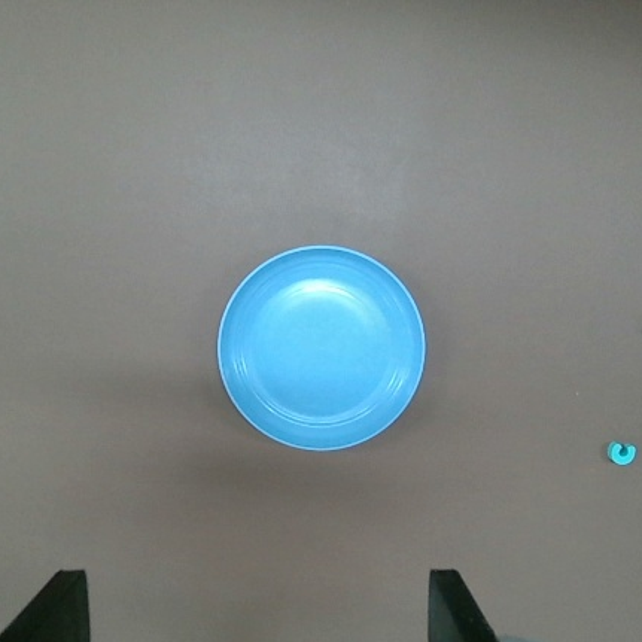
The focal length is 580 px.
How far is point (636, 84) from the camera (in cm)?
53.4
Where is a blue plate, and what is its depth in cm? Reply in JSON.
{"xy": [323, 328], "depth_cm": 56.5}
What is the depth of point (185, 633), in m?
0.626
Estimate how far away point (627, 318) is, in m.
0.570
